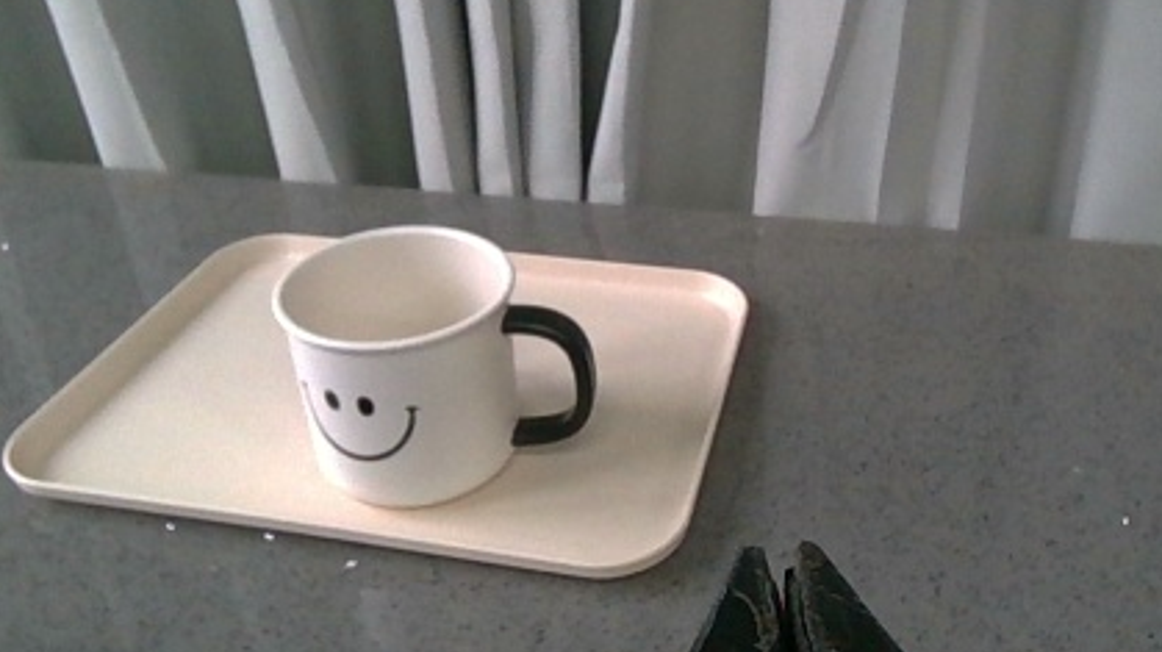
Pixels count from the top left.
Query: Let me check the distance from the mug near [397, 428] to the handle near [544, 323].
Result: 70 mm
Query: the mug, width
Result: 111 mm
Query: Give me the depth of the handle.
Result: 444 mm
